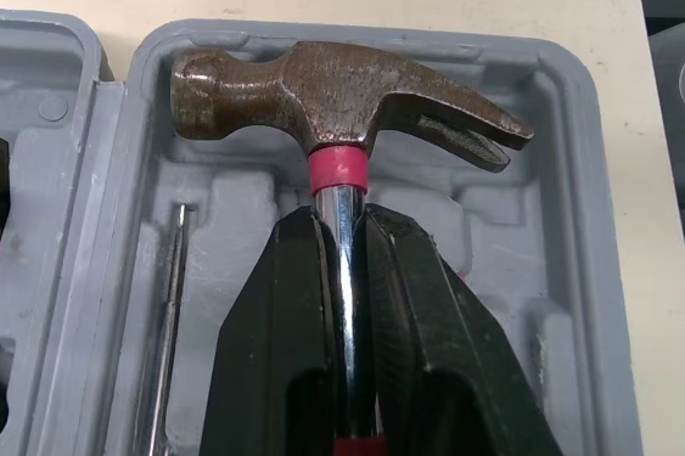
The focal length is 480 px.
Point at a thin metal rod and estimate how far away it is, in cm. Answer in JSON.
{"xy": [338, 203], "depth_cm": 9.3}
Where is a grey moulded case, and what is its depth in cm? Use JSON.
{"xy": [100, 175], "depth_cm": 11.6}
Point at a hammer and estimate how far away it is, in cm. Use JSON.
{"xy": [330, 94], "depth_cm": 9.9}
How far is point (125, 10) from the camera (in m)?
0.15
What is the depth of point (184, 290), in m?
0.11
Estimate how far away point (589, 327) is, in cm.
10.7
